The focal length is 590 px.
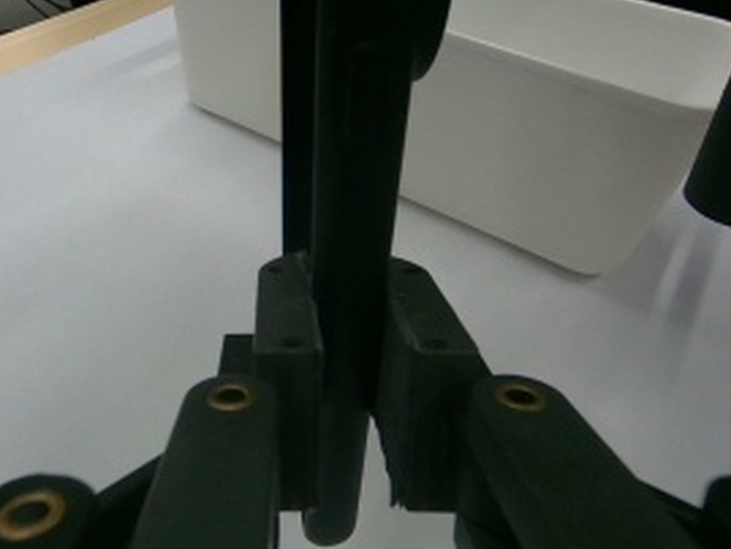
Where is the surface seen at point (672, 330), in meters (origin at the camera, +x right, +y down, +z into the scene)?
(0.136, 0.025, 0.282)

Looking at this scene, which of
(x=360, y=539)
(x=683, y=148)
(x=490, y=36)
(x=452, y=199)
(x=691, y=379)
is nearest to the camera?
(x=360, y=539)

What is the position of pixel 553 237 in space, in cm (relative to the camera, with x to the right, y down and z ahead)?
(8.5, -1.7, 28.5)

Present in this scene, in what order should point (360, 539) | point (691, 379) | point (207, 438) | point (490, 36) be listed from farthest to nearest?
point (490, 36) → point (691, 379) → point (360, 539) → point (207, 438)

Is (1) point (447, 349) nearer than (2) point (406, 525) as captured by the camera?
Yes

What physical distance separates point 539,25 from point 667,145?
118mm

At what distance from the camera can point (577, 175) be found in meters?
0.26

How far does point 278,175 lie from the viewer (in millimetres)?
322

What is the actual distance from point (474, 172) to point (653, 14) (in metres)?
0.12

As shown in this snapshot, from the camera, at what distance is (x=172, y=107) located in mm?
359

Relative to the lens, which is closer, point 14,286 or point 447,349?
point 447,349

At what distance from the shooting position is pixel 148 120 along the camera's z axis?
1.133ft

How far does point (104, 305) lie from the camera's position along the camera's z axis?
23.9 centimetres

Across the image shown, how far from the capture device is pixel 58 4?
153.2 centimetres

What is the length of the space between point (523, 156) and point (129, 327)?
0.600ft

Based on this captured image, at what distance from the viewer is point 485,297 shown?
27.8cm

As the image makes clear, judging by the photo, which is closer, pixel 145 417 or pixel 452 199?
pixel 145 417

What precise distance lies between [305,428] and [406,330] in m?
0.02

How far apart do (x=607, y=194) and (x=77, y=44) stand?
39.5cm

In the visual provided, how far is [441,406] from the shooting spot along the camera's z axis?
79mm

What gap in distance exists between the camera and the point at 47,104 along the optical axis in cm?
34.4

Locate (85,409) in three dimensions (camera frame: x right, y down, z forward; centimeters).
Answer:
(-10.2, 4.9, 20.4)

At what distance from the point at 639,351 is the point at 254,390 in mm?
237
